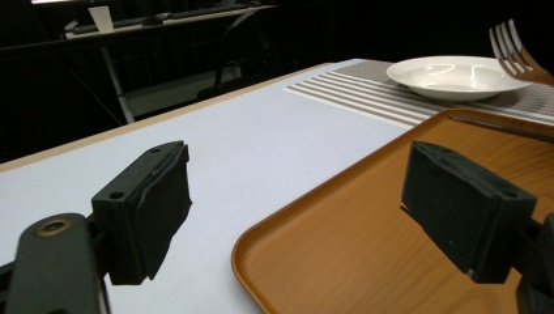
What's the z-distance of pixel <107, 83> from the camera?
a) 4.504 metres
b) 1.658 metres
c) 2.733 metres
b)
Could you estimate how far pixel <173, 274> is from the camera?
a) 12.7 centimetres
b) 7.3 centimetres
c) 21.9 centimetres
c)
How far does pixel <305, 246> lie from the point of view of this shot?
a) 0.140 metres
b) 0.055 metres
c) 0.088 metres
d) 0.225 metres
d)
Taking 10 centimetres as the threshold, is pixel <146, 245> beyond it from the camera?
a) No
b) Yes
a)
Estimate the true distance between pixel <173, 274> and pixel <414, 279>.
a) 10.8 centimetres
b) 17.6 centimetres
b)
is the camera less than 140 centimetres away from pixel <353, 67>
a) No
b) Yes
b)
